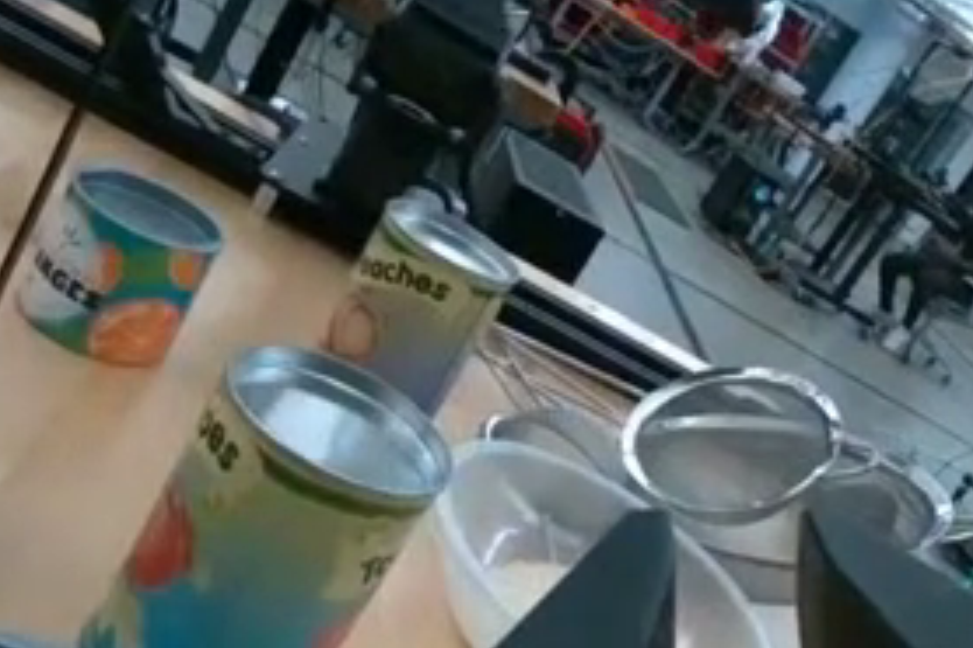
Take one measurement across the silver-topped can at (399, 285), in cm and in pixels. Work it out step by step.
Real size: about 6.1 cm
Edge pixels: (357, 260), (477, 332)
Size in pixels = sqrt((477 - 357)^2 + (332 - 260)^2) = 140 px
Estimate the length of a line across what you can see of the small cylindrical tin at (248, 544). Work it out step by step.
Real size: about 6.0 cm
Edge pixels: (163, 491), (359, 614)
Size in pixels = sqrt((359 - 163)^2 + (614 - 491)^2) = 231 px
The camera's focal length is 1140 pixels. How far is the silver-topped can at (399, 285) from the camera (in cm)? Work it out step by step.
Depth = focal length * real size / size in pixels = 1140 * 6.1 / 140 = 49.7 cm
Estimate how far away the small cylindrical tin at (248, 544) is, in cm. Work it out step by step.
Depth = focal length * real size / size in pixels = 1140 * 6.0 / 231 = 29.6 cm
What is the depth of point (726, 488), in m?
0.601
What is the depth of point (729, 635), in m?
0.481
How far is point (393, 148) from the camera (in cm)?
72.3
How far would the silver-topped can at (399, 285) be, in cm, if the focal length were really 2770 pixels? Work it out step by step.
Depth = focal length * real size / size in pixels = 2770 * 6.1 / 140 = 120.7 cm
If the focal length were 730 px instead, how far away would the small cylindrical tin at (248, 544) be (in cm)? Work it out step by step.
Depth = focal length * real size / size in pixels = 730 * 6.0 / 231 = 19.0 cm
